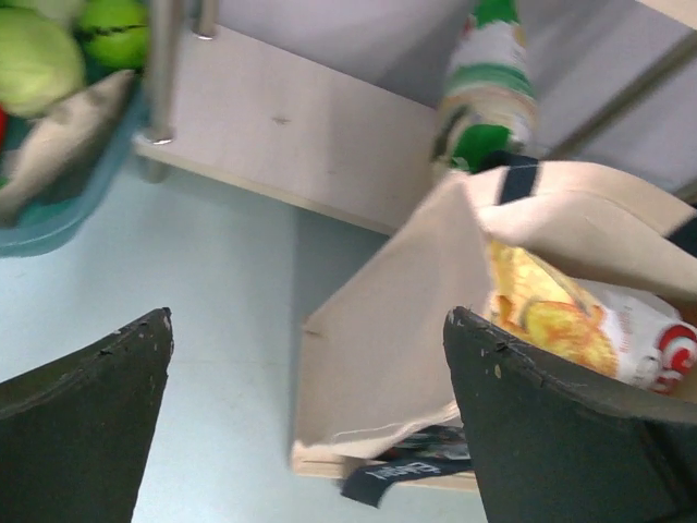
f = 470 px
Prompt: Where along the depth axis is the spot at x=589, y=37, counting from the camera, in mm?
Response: About 614 mm

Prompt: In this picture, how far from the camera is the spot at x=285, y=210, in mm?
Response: About 522 mm

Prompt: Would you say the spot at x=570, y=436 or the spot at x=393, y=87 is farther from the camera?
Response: The spot at x=393, y=87

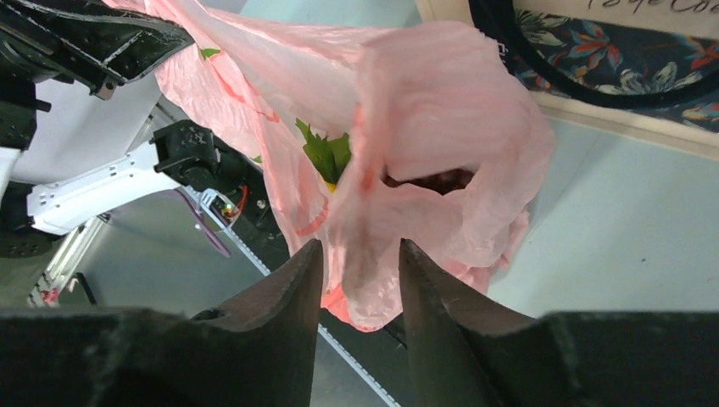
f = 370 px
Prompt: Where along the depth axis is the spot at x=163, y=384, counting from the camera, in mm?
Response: About 37 mm

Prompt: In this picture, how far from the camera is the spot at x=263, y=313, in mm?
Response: About 76 mm

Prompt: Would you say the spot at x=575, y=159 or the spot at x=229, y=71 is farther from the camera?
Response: The spot at x=575, y=159

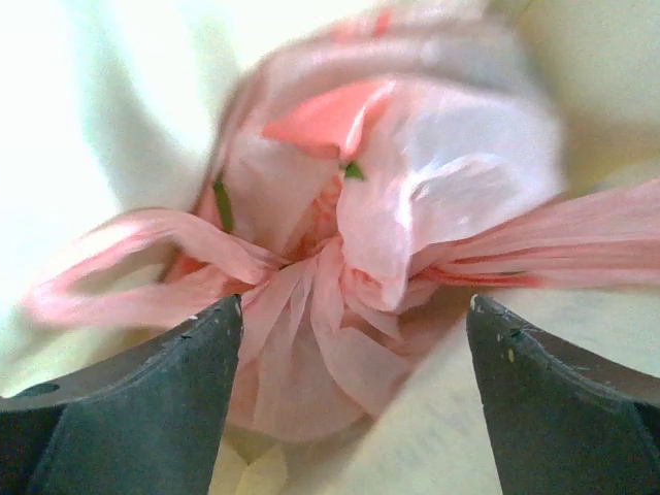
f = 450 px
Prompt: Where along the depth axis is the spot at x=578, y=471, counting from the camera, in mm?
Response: About 72 mm

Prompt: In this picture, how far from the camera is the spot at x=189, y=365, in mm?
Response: About 106 mm

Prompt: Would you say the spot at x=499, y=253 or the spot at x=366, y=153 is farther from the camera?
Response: The spot at x=499, y=253

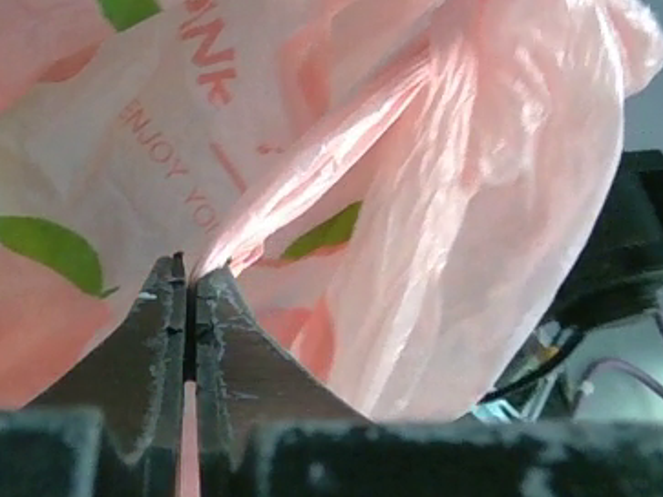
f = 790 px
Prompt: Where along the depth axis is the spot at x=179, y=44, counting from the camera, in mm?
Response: About 185 mm

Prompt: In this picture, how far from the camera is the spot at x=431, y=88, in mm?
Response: About 161 mm

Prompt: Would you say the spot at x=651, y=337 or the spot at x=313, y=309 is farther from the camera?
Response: The spot at x=651, y=337

